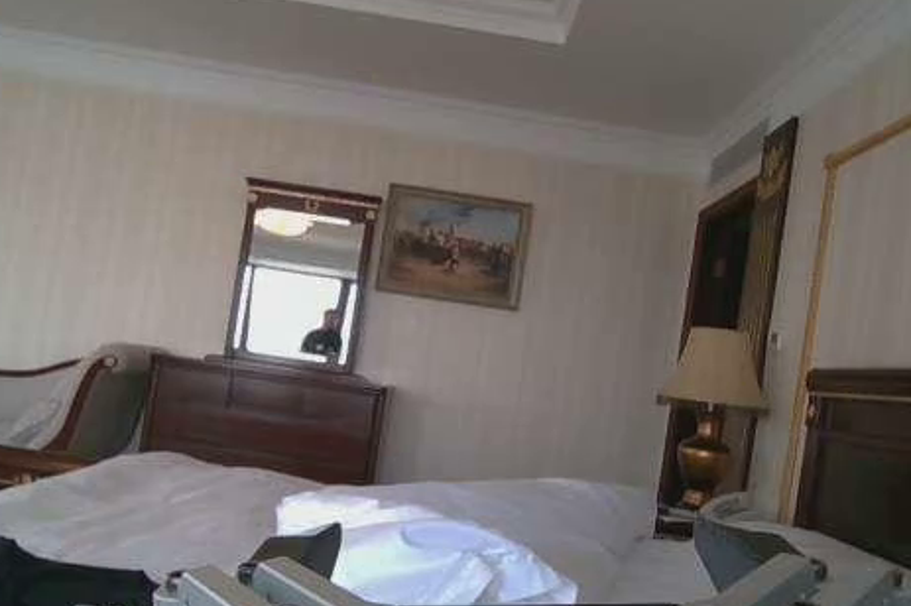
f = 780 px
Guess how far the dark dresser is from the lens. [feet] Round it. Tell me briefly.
The dark dresser lies at roughly 12ft from the camera.
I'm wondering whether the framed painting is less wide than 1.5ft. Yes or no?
no
